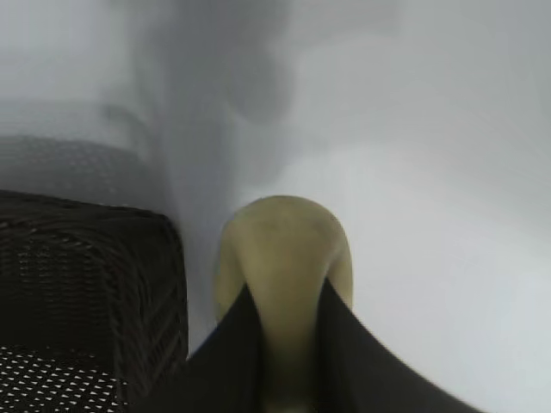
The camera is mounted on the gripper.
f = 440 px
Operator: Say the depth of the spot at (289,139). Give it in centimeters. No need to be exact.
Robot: 28
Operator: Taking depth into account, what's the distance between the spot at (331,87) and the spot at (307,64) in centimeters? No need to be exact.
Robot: 2
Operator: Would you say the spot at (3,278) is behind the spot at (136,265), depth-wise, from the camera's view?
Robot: Yes
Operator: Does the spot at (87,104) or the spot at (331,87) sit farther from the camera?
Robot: spot at (87,104)
